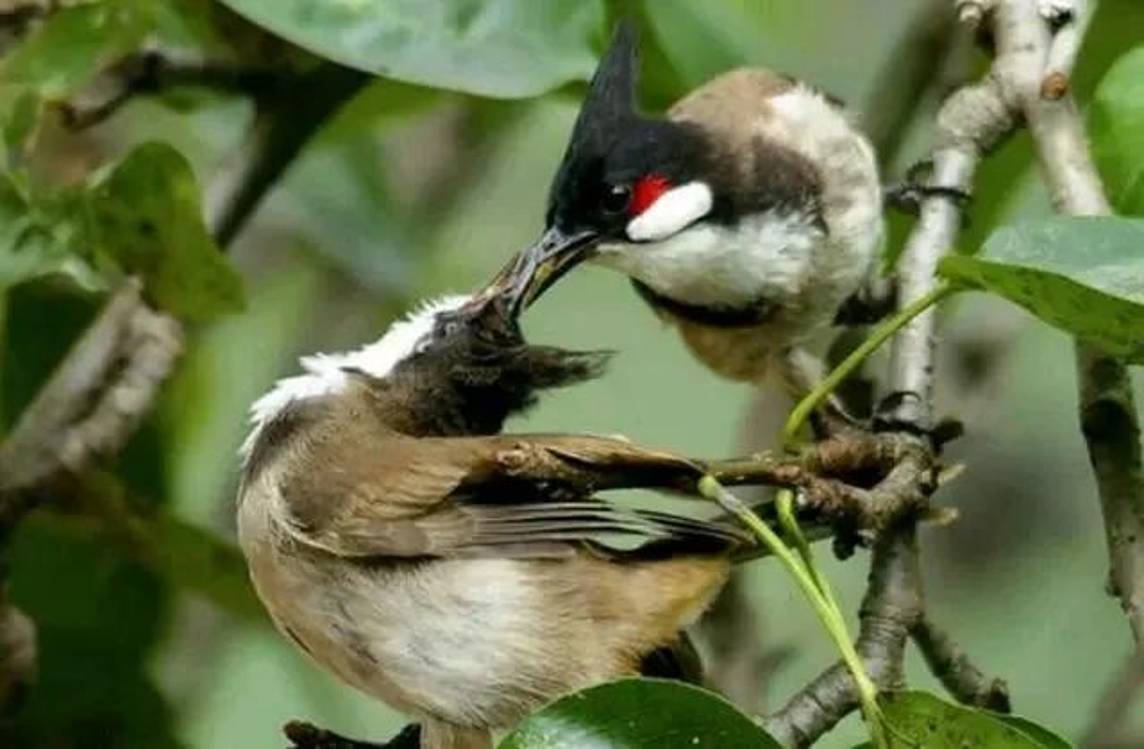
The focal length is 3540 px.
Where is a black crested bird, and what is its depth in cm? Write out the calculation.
Position in the image: (723, 210)
Endpoints: (580, 113), (855, 295)
Size in pixels = √((855 − 580)² + (295 − 113)²) = 330 px
Actual size ≈ 6.1 cm
Distance from the camera = focal length × actual size ÷ size in pixels = 3540 × 6.1 ÷ 330 = 65.4 cm
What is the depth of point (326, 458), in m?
0.464
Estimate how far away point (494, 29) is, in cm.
59.1
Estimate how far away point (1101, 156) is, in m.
0.495
